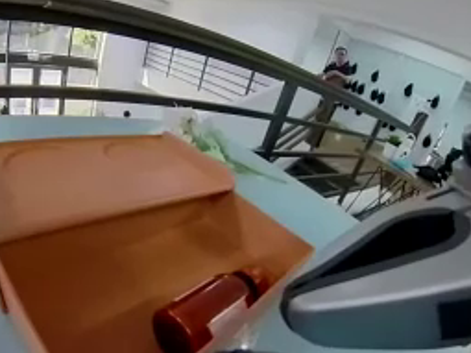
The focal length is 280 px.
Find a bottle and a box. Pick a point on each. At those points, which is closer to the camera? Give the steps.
Bottle: pixel (205, 313), depth ≈ 17.5 cm
Box: pixel (117, 257), depth ≈ 24.2 cm
Depths: 17.5 < 24.2
Answer: bottle
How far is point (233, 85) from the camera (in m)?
5.100
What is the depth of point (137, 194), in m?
0.236
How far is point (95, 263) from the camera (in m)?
0.225
